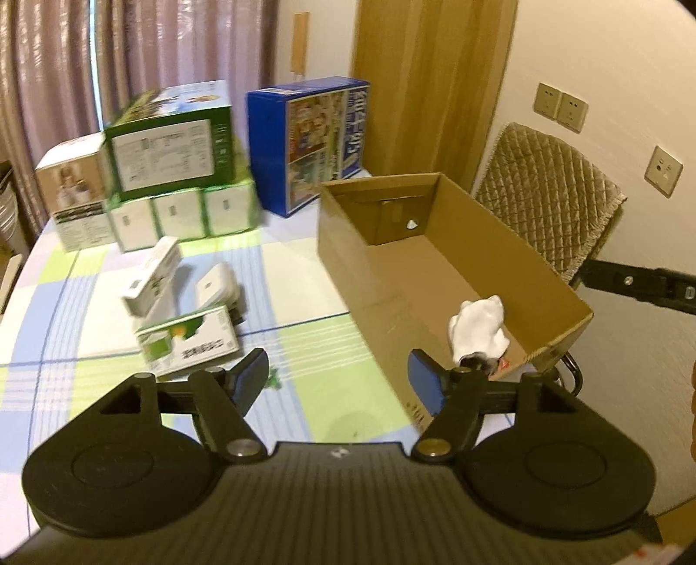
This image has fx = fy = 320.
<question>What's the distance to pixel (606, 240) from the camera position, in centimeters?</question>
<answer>About 61.2 cm</answer>
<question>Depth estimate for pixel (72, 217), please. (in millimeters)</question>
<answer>About 424 mm</answer>
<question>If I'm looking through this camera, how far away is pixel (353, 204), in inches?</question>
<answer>About 18.7 in</answer>
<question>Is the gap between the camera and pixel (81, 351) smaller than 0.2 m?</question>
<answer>No</answer>
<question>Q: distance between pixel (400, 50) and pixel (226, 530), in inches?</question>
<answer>About 33.1 in</answer>
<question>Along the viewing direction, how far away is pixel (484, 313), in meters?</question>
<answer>About 0.383 m</answer>
